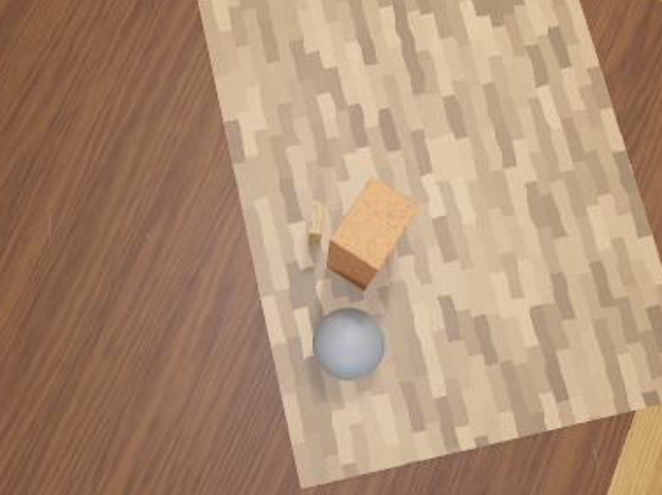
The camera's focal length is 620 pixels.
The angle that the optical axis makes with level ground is 79 degrees.
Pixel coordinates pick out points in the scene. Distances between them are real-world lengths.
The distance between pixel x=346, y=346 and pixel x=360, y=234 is 4 inches.
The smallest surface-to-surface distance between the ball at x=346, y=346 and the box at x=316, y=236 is 2 inches.
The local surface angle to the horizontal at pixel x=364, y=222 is 0 degrees.
